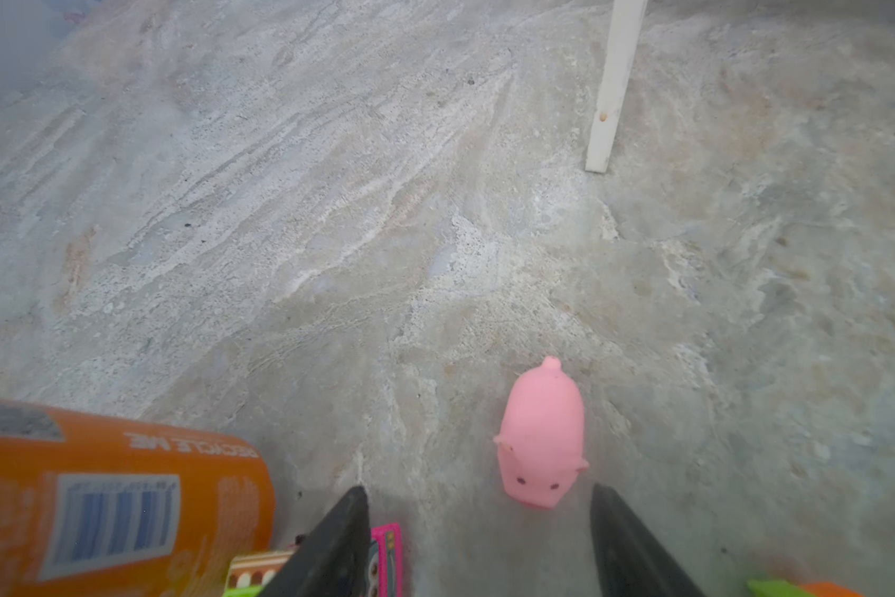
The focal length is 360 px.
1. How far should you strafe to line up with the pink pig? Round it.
right by 1 inch
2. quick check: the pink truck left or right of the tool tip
left
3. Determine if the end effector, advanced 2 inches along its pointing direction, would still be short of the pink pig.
no
